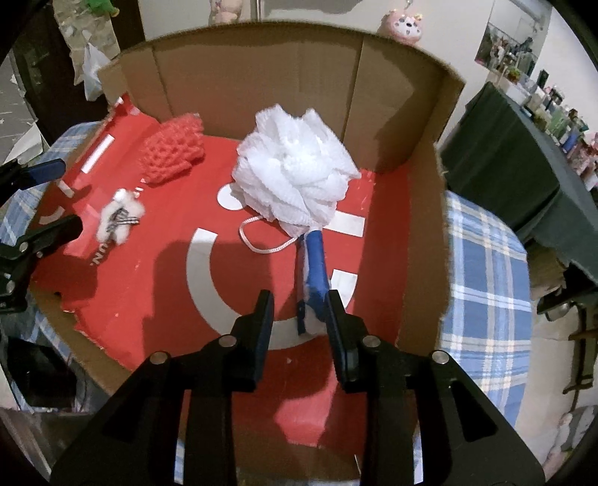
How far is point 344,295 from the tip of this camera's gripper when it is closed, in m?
0.05

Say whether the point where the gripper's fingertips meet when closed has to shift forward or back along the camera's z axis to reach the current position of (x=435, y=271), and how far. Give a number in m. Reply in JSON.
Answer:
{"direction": "back", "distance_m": 0.022}

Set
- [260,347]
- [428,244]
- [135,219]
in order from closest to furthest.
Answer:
[260,347] → [428,244] → [135,219]

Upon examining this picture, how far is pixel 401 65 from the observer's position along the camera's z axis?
0.13 metres

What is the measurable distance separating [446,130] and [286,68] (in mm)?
1125

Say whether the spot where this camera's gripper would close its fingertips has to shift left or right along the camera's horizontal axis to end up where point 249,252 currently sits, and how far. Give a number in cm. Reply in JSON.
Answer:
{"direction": "left", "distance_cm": 3.9}

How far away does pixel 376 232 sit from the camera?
192 mm

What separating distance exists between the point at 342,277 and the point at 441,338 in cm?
9.8

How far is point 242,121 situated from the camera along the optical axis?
0.22m

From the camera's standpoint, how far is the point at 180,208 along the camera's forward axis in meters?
0.20

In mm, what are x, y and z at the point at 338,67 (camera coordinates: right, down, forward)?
(34, -138, 146)

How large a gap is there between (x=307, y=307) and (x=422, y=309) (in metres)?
0.07

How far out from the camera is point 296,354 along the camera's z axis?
146 millimetres

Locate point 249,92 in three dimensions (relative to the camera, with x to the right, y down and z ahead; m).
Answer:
(-0.046, -0.141, 0.188)

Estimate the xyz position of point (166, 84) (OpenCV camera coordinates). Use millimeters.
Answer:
(-150, -176, 189)

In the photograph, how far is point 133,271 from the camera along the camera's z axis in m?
0.17

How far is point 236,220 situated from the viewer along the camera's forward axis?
7.67 inches

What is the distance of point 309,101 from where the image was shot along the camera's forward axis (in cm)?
18.4

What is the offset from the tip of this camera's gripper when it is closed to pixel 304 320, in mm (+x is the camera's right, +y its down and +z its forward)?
(4, 13, 6)

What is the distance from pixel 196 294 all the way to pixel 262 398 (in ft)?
0.30

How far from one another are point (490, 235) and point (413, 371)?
0.24 metres

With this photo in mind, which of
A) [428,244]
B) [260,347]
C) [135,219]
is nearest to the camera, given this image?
[260,347]

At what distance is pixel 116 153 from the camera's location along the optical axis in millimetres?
205

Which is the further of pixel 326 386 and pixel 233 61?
pixel 233 61

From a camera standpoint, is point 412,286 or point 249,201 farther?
point 249,201

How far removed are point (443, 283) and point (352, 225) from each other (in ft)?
0.36

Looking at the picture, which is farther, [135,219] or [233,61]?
[135,219]
